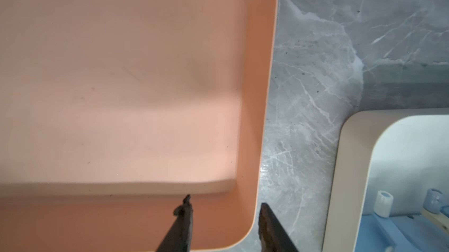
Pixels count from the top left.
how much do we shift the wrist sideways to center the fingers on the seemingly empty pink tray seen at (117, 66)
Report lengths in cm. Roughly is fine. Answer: Left 8 cm.
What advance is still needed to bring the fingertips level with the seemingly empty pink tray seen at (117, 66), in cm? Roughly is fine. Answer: 7 cm.
